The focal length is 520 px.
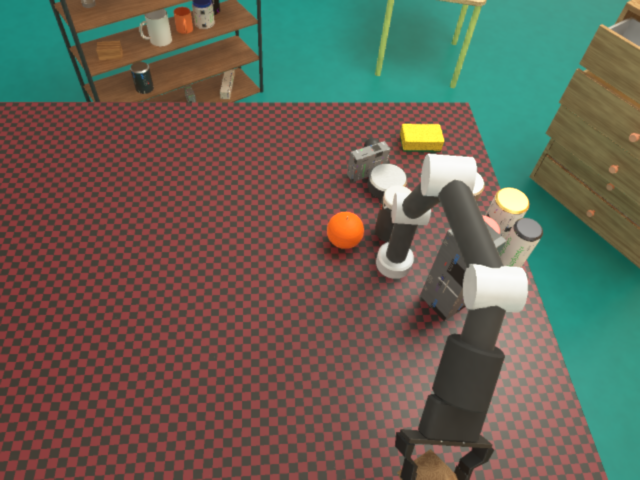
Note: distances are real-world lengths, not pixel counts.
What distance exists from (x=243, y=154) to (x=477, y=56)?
204.3cm

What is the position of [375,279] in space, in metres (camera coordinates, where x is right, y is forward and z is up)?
(0.109, 1.030, -0.078)

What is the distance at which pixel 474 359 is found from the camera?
0.59m

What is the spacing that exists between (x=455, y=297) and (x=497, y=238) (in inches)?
5.31

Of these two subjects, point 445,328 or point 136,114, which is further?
point 136,114

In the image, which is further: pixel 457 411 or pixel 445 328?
pixel 445 328

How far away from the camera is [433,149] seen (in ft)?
4.08

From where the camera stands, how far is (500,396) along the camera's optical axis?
2.968ft

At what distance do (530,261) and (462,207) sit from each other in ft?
4.98

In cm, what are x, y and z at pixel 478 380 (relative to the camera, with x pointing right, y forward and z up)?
(18.1, 59.6, -16.0)

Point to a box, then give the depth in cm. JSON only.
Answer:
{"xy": [367, 160], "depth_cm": 114.2}

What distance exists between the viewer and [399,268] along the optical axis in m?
1.01

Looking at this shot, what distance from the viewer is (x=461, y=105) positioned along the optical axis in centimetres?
136.4

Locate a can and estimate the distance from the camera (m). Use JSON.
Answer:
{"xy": [385, 179], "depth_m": 1.143}

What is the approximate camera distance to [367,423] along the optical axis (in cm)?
86.3

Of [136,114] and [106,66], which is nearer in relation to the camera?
[136,114]

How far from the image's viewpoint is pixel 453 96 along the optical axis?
2.58 metres

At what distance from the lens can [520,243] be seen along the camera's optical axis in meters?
0.96

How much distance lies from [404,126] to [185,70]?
54.32 inches
